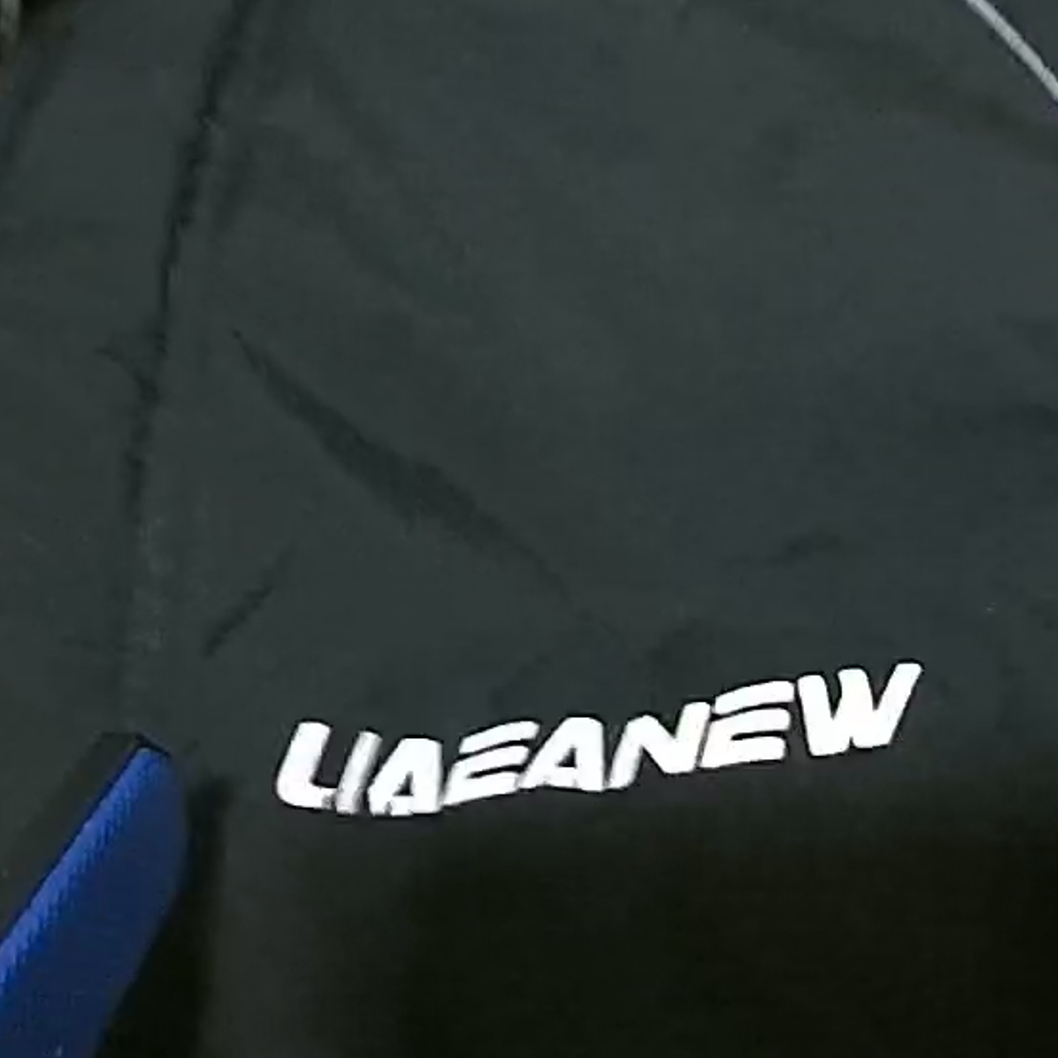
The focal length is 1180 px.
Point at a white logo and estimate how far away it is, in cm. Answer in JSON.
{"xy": [749, 724], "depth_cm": 13.1}
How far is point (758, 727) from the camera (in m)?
0.131
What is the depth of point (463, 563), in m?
0.147
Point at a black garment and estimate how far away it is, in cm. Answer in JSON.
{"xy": [662, 171], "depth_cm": 18.7}
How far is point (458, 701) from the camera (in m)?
0.136
